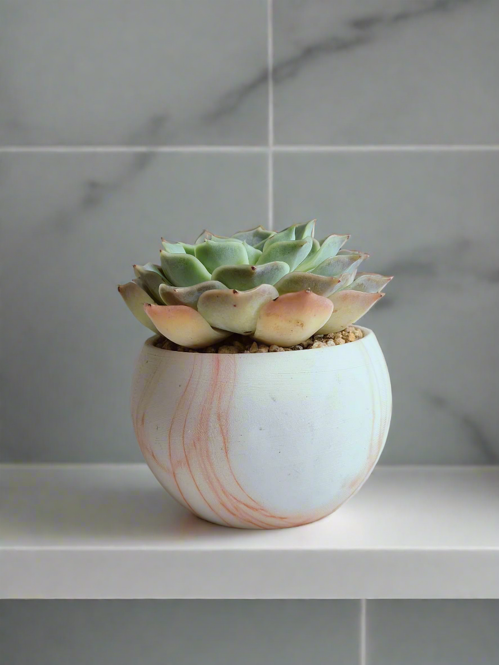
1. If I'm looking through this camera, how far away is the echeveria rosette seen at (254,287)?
37.3 centimeters.
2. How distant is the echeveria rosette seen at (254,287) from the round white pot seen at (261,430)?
5.2 centimeters.
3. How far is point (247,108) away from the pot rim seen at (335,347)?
15.6 centimeters.
